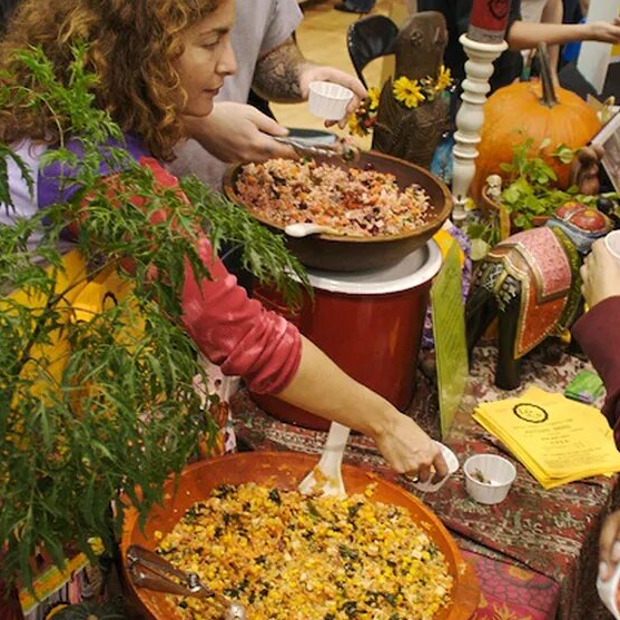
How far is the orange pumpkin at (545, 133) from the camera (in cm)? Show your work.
Endpoints: (482, 126), (602, 126)
Physical span ≈ 28.1 cm
Span in pixels = 602 - 482 = 120 px
Focal length ≈ 1070 px
Depth = focal length * physical span / span in pixels = 1070 * 28.1 / 120 = 250.6 cm
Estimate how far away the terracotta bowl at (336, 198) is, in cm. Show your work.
Endpoints: (237, 204), (446, 186)
Physical span ≈ 33.9 cm
Span in pixels = sqrt((446 - 237)^2 + (204 - 186)^2) = 210 px
Depth = focal length * physical span / span in pixels = 1070 * 33.9 / 210 = 172.7 cm
